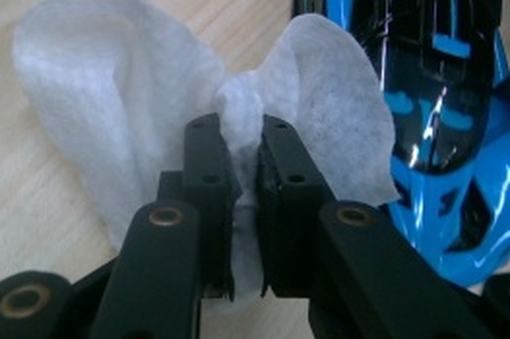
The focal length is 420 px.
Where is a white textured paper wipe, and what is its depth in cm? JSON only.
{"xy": [123, 78], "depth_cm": 9.0}
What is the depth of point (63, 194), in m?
0.11
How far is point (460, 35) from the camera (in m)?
0.11
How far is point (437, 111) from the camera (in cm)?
11.3
